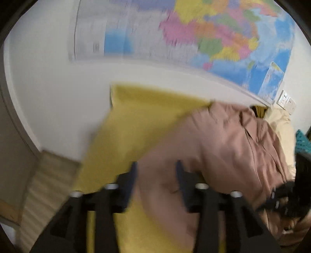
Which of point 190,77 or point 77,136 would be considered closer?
point 190,77

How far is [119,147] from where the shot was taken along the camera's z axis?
21.4 centimetres

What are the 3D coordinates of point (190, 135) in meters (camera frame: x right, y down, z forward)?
(0.077, 0.007, 0.256)

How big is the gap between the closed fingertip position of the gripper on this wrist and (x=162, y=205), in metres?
0.07

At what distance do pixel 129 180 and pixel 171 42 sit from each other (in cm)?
38.1

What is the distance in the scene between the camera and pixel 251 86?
34.2 centimetres

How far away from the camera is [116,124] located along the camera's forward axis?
0.26 metres

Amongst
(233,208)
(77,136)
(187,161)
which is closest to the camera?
(233,208)

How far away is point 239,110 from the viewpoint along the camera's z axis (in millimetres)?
399

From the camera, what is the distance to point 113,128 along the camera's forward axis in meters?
0.25

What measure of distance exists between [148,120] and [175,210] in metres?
0.20

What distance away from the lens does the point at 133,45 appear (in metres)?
0.30

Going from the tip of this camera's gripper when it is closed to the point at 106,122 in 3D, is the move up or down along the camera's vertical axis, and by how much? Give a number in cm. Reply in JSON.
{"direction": "up", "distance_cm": 5.7}

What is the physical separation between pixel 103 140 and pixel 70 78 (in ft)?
1.27

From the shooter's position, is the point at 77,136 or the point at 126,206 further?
the point at 77,136

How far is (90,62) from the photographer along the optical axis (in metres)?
0.34

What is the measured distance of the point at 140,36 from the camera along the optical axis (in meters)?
0.28

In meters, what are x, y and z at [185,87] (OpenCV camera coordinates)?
(0.105, -0.160, 0.397)

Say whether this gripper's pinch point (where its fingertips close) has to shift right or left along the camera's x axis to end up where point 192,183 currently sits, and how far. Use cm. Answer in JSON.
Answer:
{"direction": "right", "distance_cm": 2.9}

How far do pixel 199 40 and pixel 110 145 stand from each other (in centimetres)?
38.7

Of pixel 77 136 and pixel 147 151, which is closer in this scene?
pixel 147 151

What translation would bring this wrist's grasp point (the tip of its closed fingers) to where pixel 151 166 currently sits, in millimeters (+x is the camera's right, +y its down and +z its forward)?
(-7, 22, 65)

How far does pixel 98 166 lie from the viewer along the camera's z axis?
18.0 centimetres

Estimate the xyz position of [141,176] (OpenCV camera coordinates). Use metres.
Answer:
(-0.022, 0.070, 0.179)

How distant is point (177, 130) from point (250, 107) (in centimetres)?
41.2

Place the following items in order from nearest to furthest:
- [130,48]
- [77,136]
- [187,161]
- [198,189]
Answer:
1. [198,189]
2. [187,161]
3. [130,48]
4. [77,136]

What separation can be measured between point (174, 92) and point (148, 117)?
17.7 centimetres
